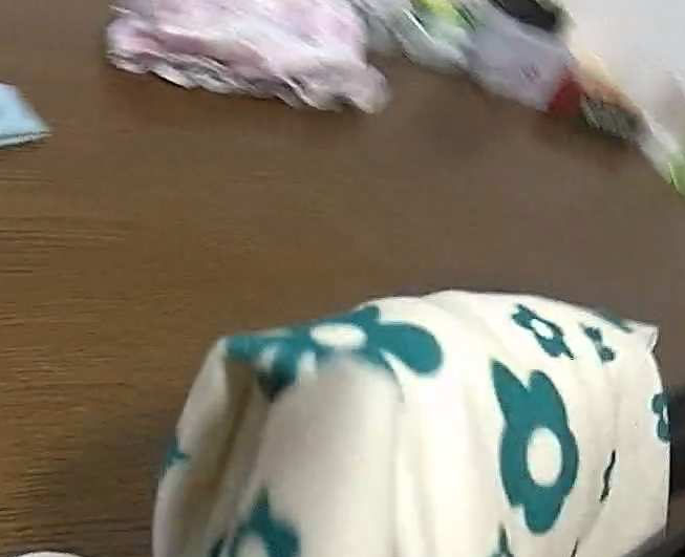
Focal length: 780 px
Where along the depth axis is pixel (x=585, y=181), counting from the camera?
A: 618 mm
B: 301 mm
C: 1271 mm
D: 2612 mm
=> A
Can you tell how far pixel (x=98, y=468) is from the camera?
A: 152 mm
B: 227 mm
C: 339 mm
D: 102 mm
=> B
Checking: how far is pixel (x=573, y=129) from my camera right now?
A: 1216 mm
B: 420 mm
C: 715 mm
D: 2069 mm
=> C
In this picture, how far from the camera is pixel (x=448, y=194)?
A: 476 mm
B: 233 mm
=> A
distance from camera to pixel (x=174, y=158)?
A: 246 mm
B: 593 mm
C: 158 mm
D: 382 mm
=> D
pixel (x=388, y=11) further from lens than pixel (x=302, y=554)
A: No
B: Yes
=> B
